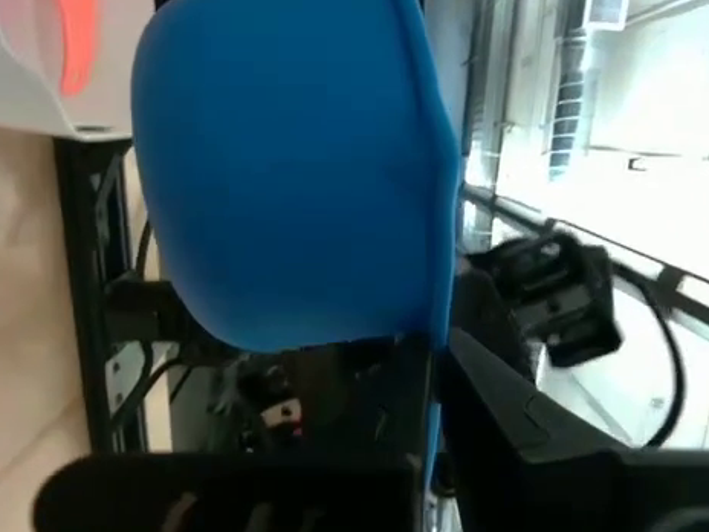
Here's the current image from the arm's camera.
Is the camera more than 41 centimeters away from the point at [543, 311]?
No.
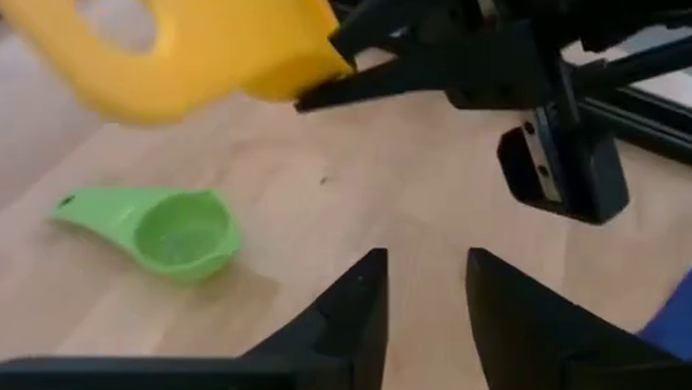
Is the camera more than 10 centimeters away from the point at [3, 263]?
Yes.
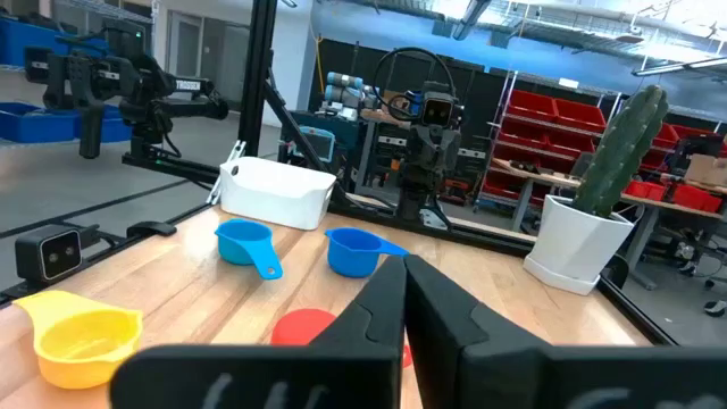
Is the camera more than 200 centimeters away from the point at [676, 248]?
Yes.
